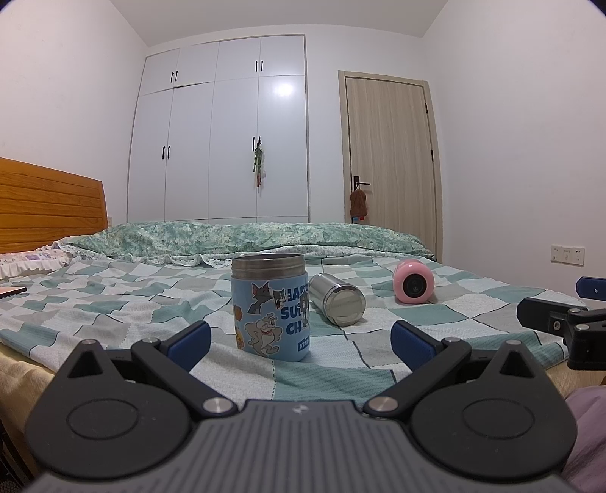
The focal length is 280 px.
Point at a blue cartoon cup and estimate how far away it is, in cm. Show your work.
Position in the image: (270, 286)
Edges: (233, 309), (308, 306)
Size in the image = sqrt((308 - 233)^2 + (309 - 306)^2) = 75 px
Real size: about 7.7 cm
Depth = focal length * real size / size in the image = 280 * 7.7 / 75 = 28.7 cm
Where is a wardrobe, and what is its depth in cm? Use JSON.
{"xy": [209, 100], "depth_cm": 227.6}
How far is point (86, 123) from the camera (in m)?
1.580
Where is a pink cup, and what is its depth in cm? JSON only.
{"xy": [413, 278], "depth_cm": 49.6}
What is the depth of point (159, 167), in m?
2.316
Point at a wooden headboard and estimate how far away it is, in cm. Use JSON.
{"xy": [60, 214], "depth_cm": 131.8}
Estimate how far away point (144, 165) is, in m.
2.312
